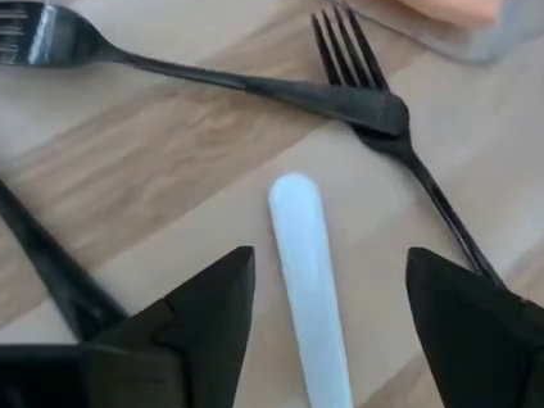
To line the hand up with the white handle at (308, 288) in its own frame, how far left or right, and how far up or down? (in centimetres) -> Left by 0.5 centimetres and down by 2.3 centimetres.
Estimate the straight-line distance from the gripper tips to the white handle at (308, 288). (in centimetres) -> About 3.5 centimetres.
